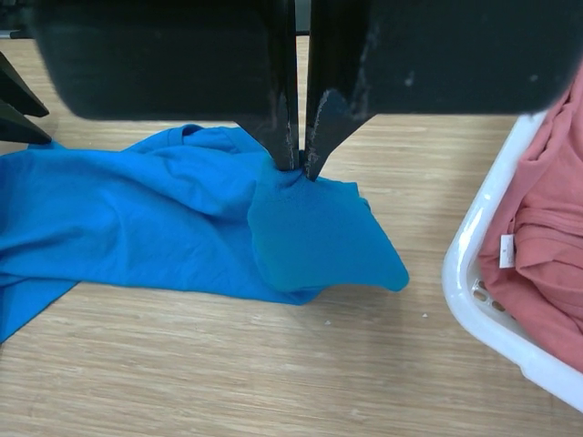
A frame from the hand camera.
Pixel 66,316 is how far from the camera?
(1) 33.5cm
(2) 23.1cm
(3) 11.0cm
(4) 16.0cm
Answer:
(1)
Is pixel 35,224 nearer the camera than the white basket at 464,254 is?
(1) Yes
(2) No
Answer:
(2)
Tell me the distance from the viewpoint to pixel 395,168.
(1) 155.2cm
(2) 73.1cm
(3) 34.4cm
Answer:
(3)
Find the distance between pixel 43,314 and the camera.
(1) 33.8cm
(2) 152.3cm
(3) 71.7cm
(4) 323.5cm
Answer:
(1)
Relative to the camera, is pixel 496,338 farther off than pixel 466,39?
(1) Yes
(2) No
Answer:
(1)
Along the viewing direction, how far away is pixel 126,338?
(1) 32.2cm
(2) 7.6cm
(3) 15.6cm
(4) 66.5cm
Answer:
(1)
